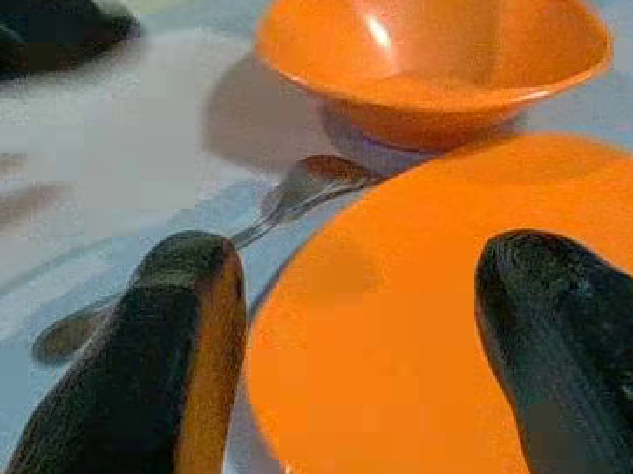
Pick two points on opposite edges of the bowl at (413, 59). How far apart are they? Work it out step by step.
Actual span ~ 16.5 cm
Edges: (260, 57), (607, 62)
Apparent span = sqrt((607 - 260)**2 + (62 - 57)**2) = 347 px
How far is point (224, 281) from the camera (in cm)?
8.9
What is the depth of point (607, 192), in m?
0.308
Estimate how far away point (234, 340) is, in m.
0.096
